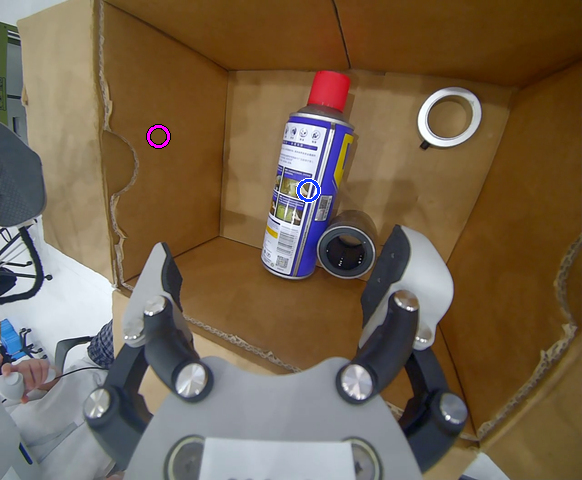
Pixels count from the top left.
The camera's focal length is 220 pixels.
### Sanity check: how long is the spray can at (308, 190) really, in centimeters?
19.4 cm

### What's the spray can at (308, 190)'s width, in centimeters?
6.2 cm

